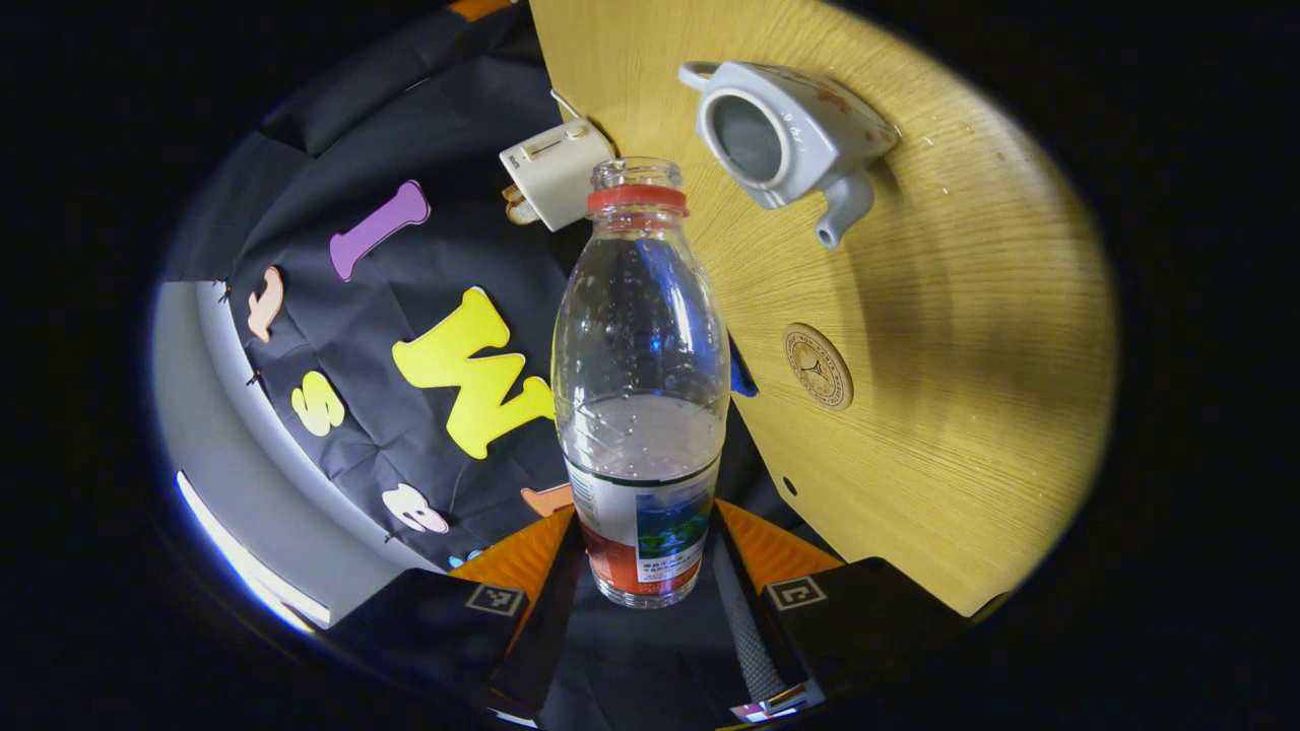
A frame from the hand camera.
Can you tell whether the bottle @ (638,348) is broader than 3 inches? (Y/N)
N
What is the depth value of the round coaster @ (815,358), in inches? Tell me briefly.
Seen from the camera, the round coaster @ (815,358) lies at a depth of 11.6 inches.
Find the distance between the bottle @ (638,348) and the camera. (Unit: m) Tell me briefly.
The bottle @ (638,348) appears at a camera distance of 0.088 meters.
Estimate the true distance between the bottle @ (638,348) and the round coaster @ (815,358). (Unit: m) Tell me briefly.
The segment joining the bottle @ (638,348) and the round coaster @ (815,358) has a length of 0.268 meters.
